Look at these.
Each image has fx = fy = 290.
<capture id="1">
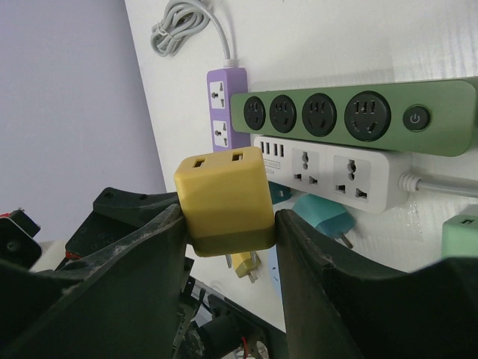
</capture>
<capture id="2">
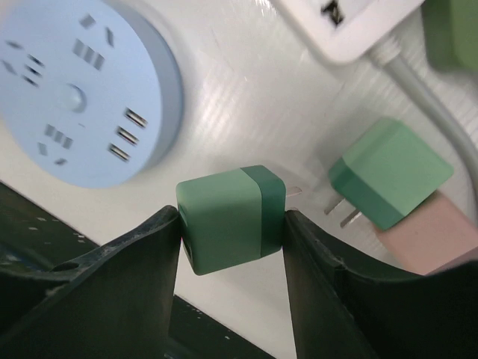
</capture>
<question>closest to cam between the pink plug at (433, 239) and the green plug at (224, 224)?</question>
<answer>green plug</answer>
